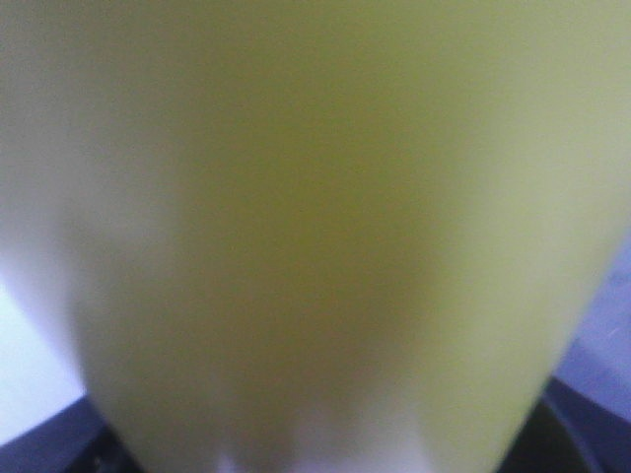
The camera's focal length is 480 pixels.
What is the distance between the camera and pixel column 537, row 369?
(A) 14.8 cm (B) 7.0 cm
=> (A)
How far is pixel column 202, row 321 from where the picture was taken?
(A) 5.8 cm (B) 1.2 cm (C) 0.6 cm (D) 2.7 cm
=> (A)
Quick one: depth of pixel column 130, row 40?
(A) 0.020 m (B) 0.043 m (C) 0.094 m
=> (B)
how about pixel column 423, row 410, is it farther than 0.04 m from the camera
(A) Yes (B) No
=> (A)
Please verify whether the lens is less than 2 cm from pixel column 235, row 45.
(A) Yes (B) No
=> (B)
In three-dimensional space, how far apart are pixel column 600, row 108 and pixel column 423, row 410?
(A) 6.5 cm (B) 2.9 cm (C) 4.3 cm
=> (C)
